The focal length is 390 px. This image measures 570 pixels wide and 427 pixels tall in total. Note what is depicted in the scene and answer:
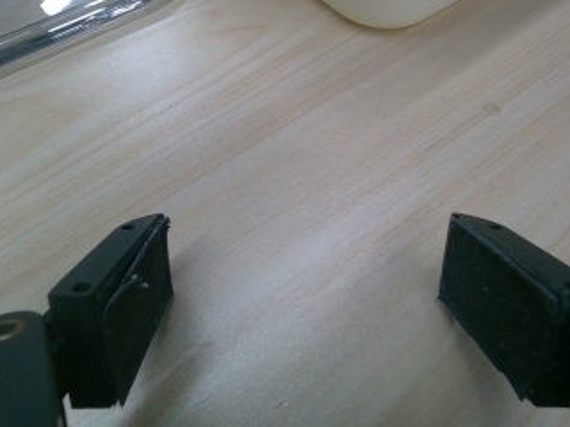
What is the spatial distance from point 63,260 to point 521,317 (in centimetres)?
10.9

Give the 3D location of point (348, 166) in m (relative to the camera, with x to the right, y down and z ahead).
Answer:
(0.020, -0.015, 0.126)

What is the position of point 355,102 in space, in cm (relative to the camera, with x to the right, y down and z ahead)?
(2.5, -4.0, 14.0)

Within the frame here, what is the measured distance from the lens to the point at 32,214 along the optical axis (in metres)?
0.112

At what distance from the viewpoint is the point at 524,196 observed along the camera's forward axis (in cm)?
12.4

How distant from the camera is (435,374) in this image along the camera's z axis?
97 millimetres

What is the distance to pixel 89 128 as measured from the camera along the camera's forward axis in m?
0.128

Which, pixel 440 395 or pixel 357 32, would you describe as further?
pixel 357 32

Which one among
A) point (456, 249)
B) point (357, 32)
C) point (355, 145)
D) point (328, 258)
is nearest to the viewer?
point (456, 249)

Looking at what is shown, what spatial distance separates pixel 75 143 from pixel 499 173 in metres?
0.139

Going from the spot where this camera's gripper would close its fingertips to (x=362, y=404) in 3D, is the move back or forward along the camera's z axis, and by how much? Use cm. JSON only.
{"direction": "back", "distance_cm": 2.1}

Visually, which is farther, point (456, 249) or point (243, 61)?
point (243, 61)

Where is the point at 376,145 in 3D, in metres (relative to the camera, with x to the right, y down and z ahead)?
(0.031, -0.023, 0.131)

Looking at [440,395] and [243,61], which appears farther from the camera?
[243,61]

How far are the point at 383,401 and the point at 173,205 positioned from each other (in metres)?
0.078

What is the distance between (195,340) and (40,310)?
0.043 meters

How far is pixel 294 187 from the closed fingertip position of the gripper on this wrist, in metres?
0.017

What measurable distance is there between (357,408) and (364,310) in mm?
24

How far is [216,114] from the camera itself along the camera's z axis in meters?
0.134

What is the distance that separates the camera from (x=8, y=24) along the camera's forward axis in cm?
15.1

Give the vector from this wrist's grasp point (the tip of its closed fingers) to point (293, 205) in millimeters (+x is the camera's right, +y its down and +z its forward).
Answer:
(-3, -10, 4)

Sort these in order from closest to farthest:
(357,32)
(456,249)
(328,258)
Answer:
(456,249)
(328,258)
(357,32)

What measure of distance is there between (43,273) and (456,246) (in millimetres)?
106

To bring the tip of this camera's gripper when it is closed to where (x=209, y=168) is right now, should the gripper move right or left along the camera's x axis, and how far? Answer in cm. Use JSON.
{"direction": "left", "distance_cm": 2.9}

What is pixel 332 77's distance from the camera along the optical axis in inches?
5.72

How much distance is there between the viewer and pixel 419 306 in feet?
0.343

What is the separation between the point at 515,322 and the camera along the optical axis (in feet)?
0.221
